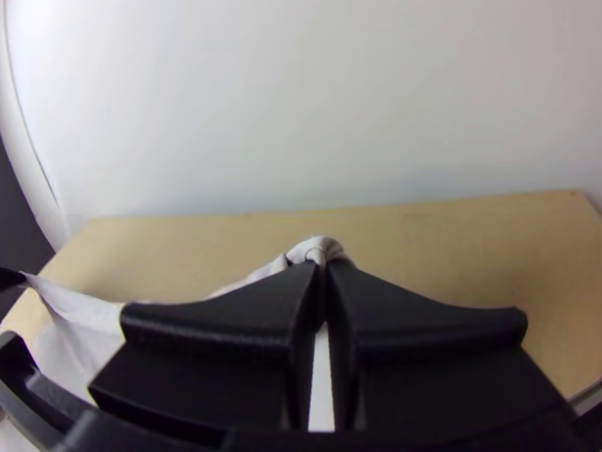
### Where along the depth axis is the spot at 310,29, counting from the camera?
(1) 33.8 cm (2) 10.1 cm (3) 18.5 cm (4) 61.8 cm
1

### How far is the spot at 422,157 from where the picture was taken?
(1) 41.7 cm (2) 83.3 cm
1

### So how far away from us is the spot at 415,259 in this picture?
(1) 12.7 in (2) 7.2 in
1

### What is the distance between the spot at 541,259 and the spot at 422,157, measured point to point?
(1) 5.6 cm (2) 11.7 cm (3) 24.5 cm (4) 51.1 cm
3

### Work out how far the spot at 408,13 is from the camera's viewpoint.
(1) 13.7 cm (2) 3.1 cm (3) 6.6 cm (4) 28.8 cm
4

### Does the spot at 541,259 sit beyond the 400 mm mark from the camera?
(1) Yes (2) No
2

